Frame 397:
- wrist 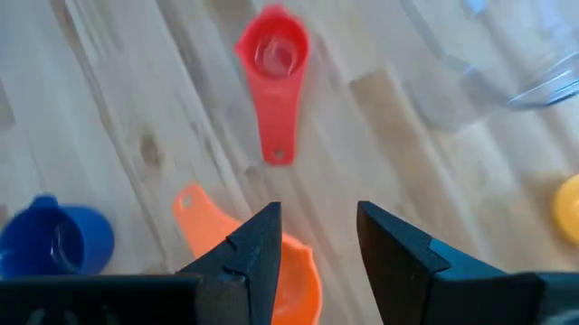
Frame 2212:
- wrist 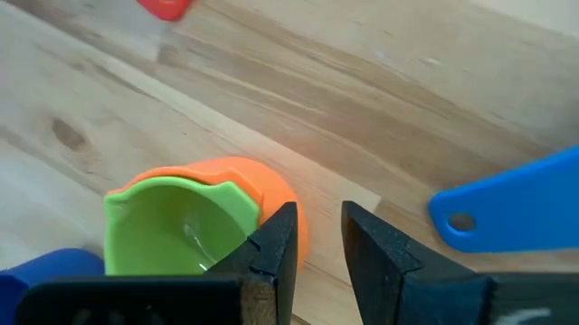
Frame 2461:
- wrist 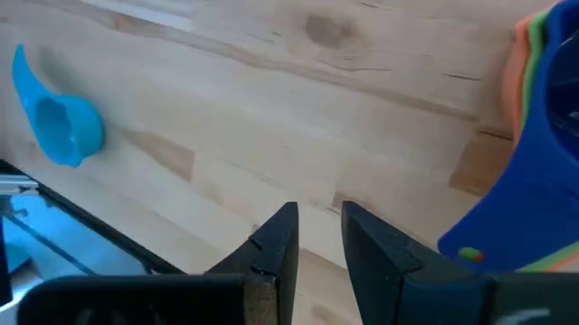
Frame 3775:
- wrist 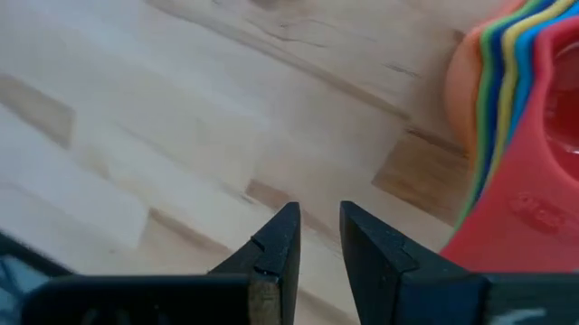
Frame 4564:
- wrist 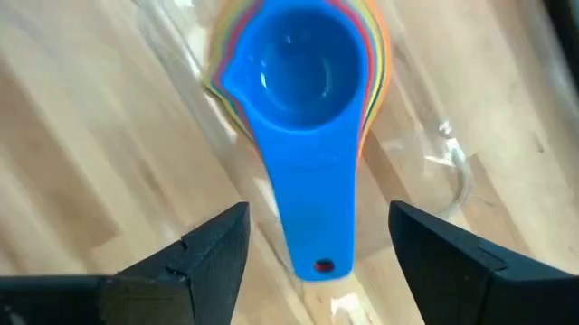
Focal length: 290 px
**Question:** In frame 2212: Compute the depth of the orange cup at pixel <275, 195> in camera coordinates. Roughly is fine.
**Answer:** Maybe 132 millimetres.

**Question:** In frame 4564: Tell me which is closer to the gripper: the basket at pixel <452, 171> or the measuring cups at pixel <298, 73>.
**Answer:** The measuring cups, it's closer.

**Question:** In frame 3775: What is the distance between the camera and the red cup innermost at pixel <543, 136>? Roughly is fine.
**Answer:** I'd estimate 83 millimetres.

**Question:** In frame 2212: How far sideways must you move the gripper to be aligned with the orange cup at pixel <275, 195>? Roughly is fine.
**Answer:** My estimate is 19 millimetres to the left.

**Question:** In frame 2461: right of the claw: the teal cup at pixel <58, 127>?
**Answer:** No

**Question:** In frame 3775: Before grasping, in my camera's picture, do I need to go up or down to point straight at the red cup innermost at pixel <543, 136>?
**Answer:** Up, in its own frame.

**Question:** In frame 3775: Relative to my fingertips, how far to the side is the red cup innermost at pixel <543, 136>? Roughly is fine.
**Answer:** 60 millimetres to the right.

